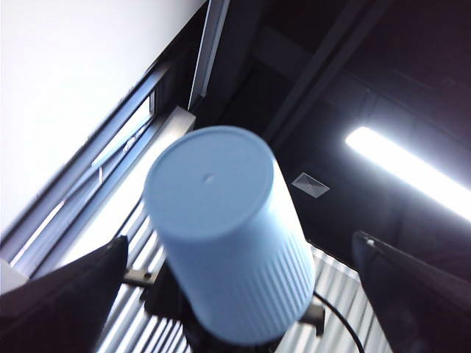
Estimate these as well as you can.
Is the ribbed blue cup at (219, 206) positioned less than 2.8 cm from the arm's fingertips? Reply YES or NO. YES
